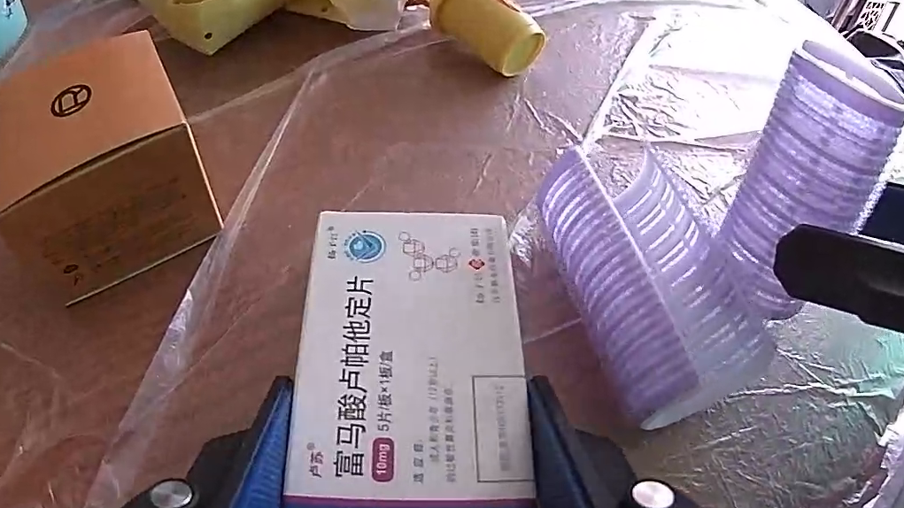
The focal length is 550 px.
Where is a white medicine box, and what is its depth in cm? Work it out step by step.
Location: (414, 386)
Opposite edges: (292, 403), (527, 407)
Apparent size = √((527 - 292)² + (407 - 403)²) = 235 px
Real size ≈ 4.8 cm
Depth = focal length × real size / apparent size = 550 × 4.8 / 235 = 11.2 cm
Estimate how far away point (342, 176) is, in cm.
17.2
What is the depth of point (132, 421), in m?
0.123
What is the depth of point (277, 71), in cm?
20.4
